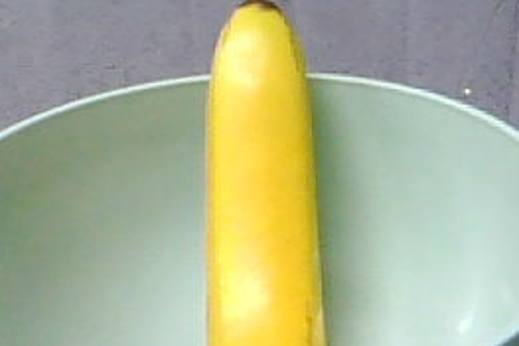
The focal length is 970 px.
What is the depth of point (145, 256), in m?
0.375
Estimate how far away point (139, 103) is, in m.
0.369
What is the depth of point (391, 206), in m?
0.373
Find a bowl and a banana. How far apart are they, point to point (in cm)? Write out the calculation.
Bowl: at (50, 256), depth ≈ 34.7 cm
Banana: at (265, 307), depth ≈ 31.6 cm
Gap in the image plane ≈ 8.0 cm
Depth gap = 34.7 - 31.6 = 3.1 cm
Total distance = √(gap in the image plane² + depth gap²) = √(8.0² + 3.1²) = 8.6 cm
